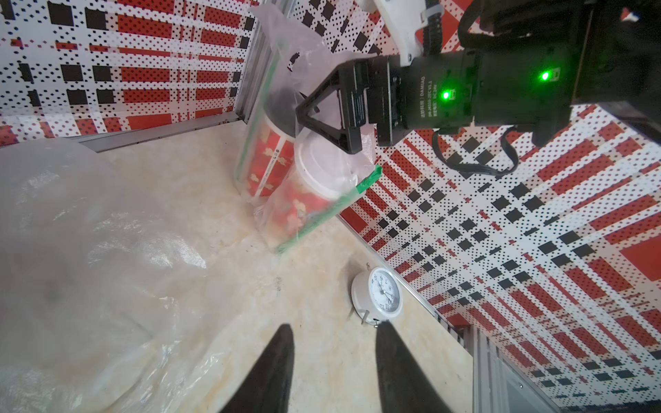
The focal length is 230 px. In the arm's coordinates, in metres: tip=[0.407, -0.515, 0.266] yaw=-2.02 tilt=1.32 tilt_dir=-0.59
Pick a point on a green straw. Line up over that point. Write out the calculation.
Green straw: at (329, 211)
Where the gripper would land: below the image
Gap right in the image ≈ 0.050 m
Gap up in the image ≈ 0.180 m
Image right, in the arm's axes = (cos(yaw), sin(yaw)) = (cos(-2.02), sin(-2.02)) = (-0.434, -0.901)
Image up, in the arm's axes = (-sin(yaw), cos(yaw)) = (0.901, -0.434)
Move = gap right × image right + gap up × image up = 0.050 × (-0.434, -0.901) + 0.180 × (0.901, -0.434) = (0.140, -0.123) m
Goal = tip + move = (0.407, -0.515) + (0.140, -0.123) = (0.547, -0.638) m
Length of the move = √(0.140² + (-0.123)²) = 0.186 m
Lined up before the move (within 0.02 m)? 0.186 ≥ 0.02, so no
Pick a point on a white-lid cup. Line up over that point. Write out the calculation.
White-lid cup: at (321, 168)
Where the gripper would land: below the image
Gap right in the image ≈ 0.014 m
Gap up in the image ≈ 0.187 m
Image right, in the arm's axes = (cos(yaw), sin(yaw)) = (cos(-2.02), sin(-2.02)) = (-0.434, -0.901)
Image up, in the arm's axes = (-sin(yaw), cos(yaw)) = (0.901, -0.434)
Move = gap right × image right + gap up × image up = 0.014 × (-0.434, -0.901) + 0.187 × (0.901, -0.434) = (0.162, -0.094) m
Goal = tip + move = (0.407, -0.515) + (0.162, -0.094) = (0.569, -0.609) m
Length of the move = √(0.162² + (-0.094)²) = 0.187 m
Lined up before the move (within 0.02 m)? 0.187 ≥ 0.02, so no
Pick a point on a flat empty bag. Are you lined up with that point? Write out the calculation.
Flat empty bag: at (89, 250)
Where the gripper would land: below the image
Gap right in the image ≈ -0.188 m
Gap up in the image ≈ 0.123 m
Image right, in the arm's axes = (cos(yaw), sin(yaw)) = (cos(-2.02), sin(-2.02)) = (-0.434, -0.901)
Image up, in the arm's axes = (-sin(yaw), cos(yaw)) = (0.901, -0.434)
Move = gap right × image right + gap up × image up = -0.188 × (-0.434, -0.901) + 0.123 × (0.901, -0.434) = (0.192, 0.116) m
Goal = tip + move = (0.407, -0.515) + (0.192, 0.116) = (0.599, -0.399) m
Length of the move = √(0.192² + 0.116²) = 0.224 m
Lined up (within 0.02 m)? 0.224 ≥ 0.02, so no
